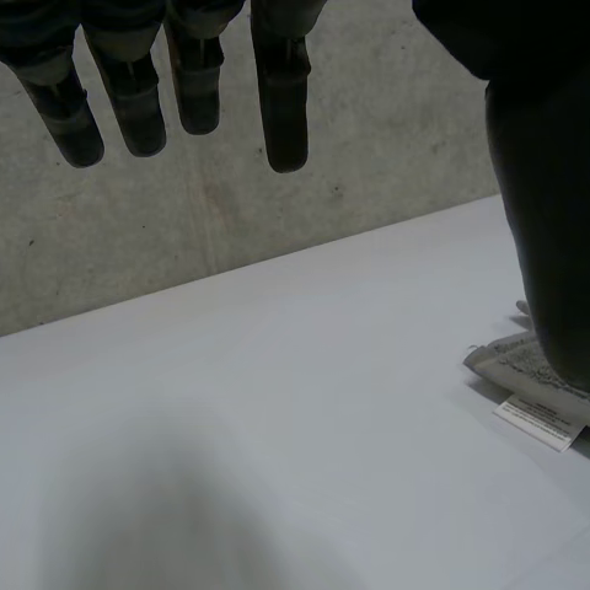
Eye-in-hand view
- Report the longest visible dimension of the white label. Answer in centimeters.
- Approx. 4.4 centimeters.
